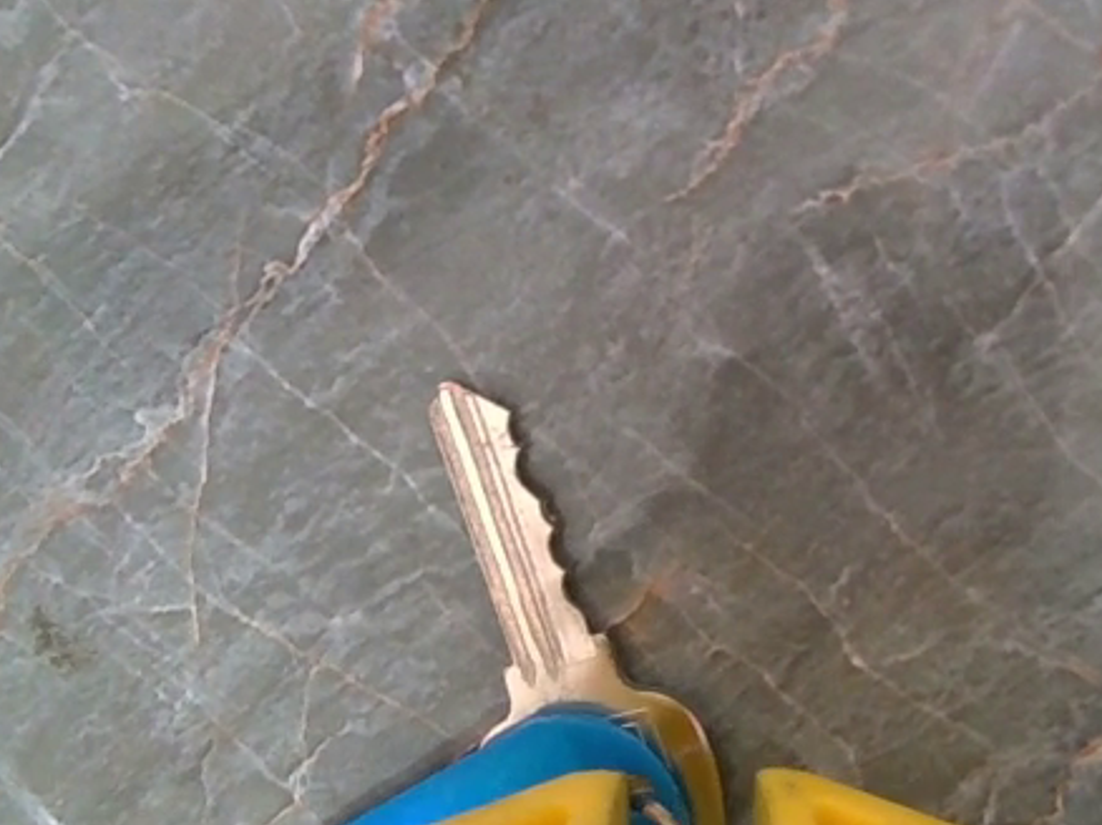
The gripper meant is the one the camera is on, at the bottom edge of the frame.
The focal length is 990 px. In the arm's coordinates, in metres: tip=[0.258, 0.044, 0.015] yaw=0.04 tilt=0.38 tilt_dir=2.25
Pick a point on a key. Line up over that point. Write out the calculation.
Key: at (562, 660)
Spot straight below the gripper: (695, 814)
Gap right in the picture ≈ -0.015 m
Gap up in the picture ≈ 0.013 m
Picture right, in the arm's axes = (cos(yaw), sin(yaw)) = (cos(0.04), sin(0.04)) = (0.999, 0.040)
Picture up, in the arm's axes = (-sin(yaw), cos(yaw)) = (-0.040, 0.999)
Move = gap right × picture right + gap up × picture up = -0.015 × (0.999, 0.040) + 0.013 × (-0.040, 0.999) = (-0.016, 0.012) m
New position = tip + move = (0.258, 0.044) + (-0.016, 0.012) = (0.242, 0.056) m
Distance to move = √((-0.016)² + 0.012²) = 0.02000 m
Lined up to begin with (within 0.02 m)? 0.02000 ≥ 0.02, so no
